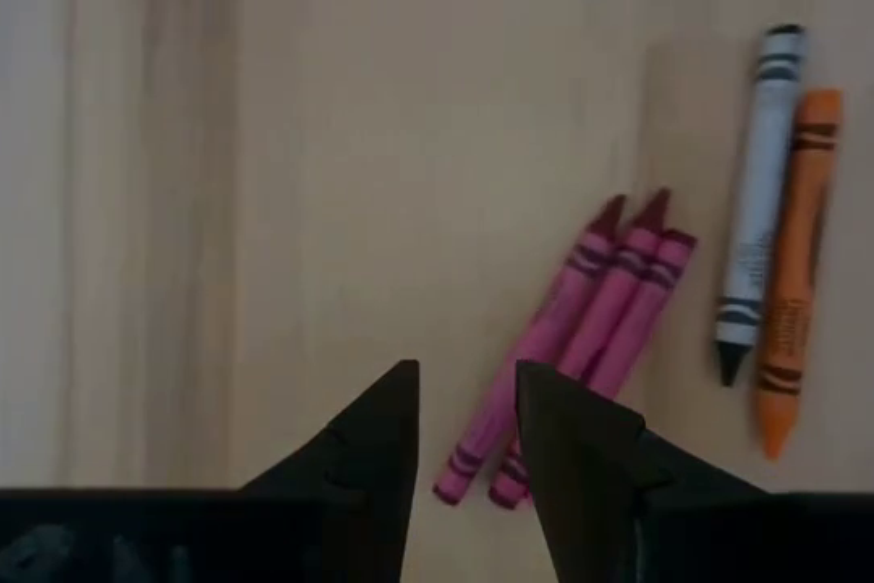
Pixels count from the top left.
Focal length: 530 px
Operator: Printed on a clear overhead transparency and flipped over, which side of the orange crayon at (819,114) would the pink crayon at (640,243) show up on, right or left?
Robot: right
Operator: If the picture were rotated 270 degrees clockwise, would the orange crayon at (819,114) appear above or below the magenta crayon at (581,272)?
Robot: above
Operator: With pixel x growing to the right, is the pink crayon at (640,243)'s x-coordinate larger or smaller than the gripper's in the camera image?
Robot: larger
